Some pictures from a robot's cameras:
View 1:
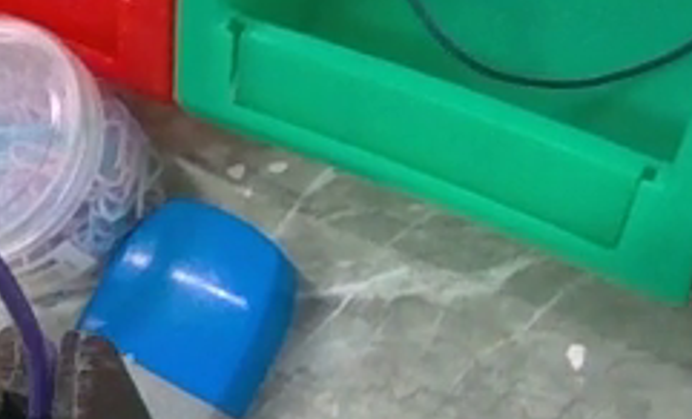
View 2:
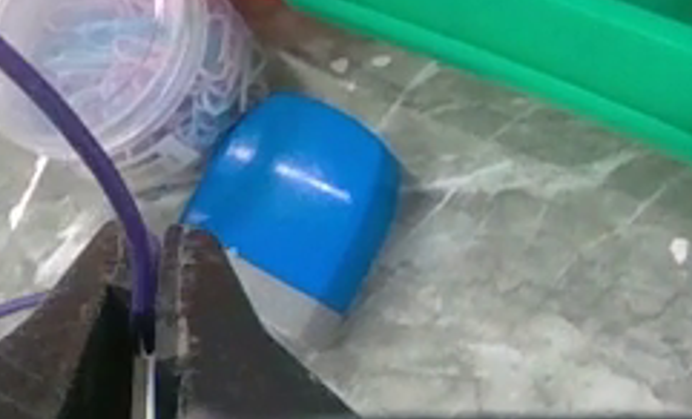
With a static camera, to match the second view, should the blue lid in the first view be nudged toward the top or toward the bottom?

toward the top

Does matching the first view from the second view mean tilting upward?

yes

